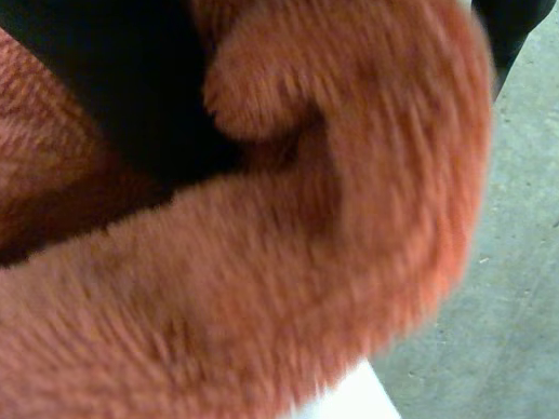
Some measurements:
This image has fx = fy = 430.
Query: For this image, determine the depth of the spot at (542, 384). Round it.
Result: About 0.81 meters.
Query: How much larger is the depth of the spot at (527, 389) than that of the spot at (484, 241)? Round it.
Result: About 0.16 meters.
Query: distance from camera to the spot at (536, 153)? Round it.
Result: About 0.60 meters.
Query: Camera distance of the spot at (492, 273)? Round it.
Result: About 0.67 meters.
